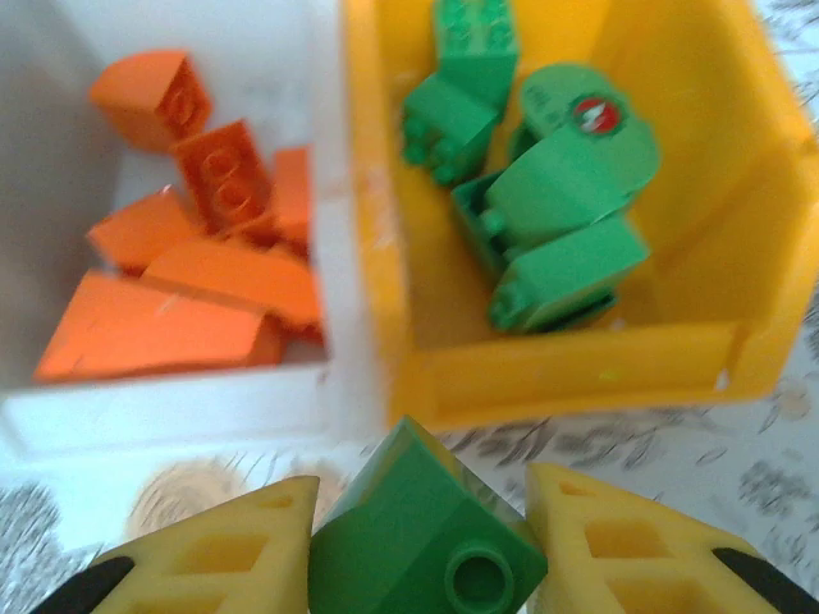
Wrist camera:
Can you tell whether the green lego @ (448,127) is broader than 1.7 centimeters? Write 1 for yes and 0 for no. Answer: 1
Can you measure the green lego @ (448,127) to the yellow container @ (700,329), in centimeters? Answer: About 11.0 centimeters
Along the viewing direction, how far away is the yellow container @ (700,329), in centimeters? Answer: About 14.4 centimeters
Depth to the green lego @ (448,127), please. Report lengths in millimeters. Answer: About 185 millimeters
